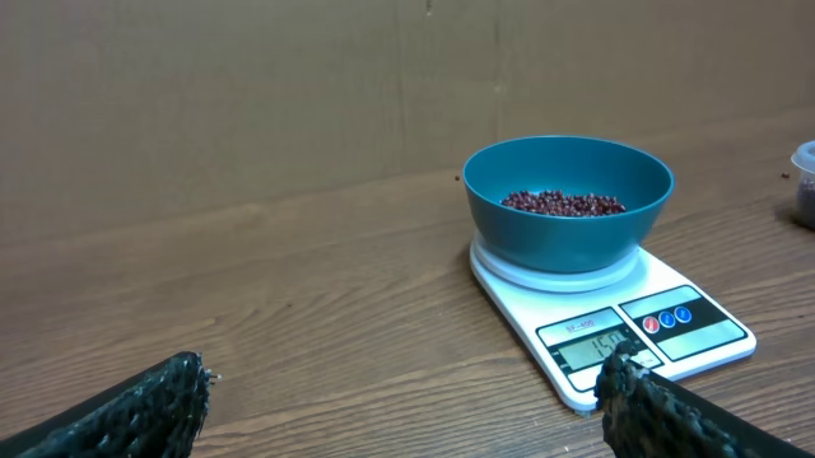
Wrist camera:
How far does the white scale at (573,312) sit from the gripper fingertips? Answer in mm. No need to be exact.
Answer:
254 mm
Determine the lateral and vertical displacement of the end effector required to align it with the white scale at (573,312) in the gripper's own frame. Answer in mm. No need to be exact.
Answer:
right by 125 mm, down by 123 mm
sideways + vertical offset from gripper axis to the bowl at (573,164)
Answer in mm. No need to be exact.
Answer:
right by 164 mm, down by 51 mm
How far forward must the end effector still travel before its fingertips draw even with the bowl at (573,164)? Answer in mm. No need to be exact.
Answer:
330 mm
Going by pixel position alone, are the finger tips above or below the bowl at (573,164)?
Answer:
below
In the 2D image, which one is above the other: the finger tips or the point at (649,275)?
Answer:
the point at (649,275)
